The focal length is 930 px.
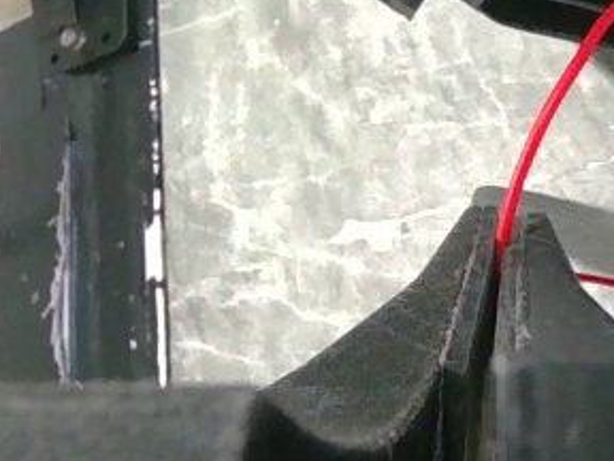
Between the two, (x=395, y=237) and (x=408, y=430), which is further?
(x=395, y=237)

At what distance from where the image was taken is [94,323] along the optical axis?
1.764ft

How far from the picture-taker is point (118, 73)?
22.17 inches

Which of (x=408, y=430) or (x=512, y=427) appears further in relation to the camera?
(x=408, y=430)

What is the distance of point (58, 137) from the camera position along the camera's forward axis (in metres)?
0.58

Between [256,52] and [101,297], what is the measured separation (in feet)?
0.50

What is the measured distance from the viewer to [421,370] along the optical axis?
3.30 inches

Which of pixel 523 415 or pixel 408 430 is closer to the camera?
pixel 523 415

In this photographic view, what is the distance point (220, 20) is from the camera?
1.725 feet

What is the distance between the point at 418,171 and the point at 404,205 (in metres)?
0.02

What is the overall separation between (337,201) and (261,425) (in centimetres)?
42.1

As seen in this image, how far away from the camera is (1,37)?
63.0 centimetres

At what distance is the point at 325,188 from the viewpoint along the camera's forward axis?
46.4 centimetres

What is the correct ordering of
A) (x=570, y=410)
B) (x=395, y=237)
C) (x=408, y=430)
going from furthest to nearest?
(x=395, y=237) > (x=408, y=430) > (x=570, y=410)

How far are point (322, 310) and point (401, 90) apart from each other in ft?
0.36

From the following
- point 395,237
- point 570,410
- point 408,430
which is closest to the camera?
point 570,410

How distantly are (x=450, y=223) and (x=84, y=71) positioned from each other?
0.26m

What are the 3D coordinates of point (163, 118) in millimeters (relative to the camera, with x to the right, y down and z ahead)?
(-76, -62, 538)

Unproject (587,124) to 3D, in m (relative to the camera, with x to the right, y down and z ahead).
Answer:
(0.119, -0.044, 0.384)

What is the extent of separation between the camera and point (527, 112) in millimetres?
402

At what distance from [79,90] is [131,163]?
0.211 feet

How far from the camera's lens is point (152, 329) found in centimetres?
51.3

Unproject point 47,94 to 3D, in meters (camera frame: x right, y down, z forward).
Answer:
(-0.147, -0.081, 0.591)
